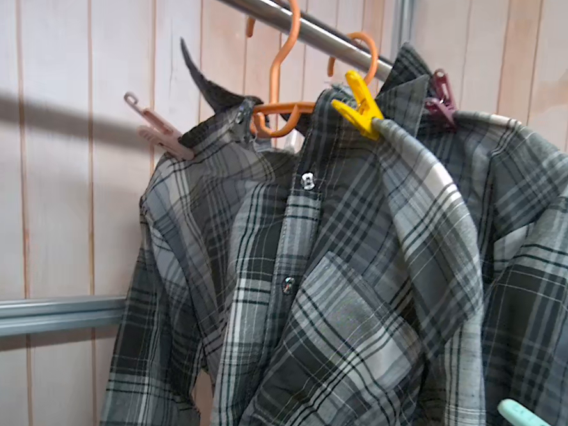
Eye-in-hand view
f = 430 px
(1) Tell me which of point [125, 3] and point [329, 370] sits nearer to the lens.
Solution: Point [329, 370].
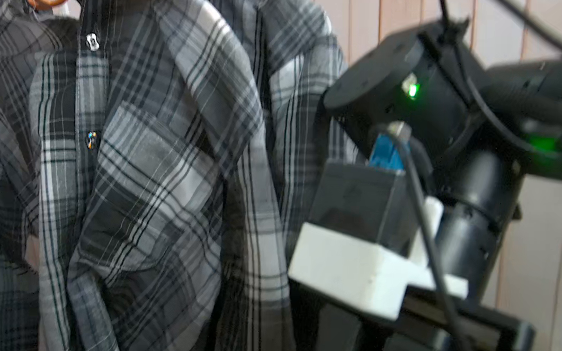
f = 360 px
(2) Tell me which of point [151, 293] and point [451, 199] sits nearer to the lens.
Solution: Point [451, 199].
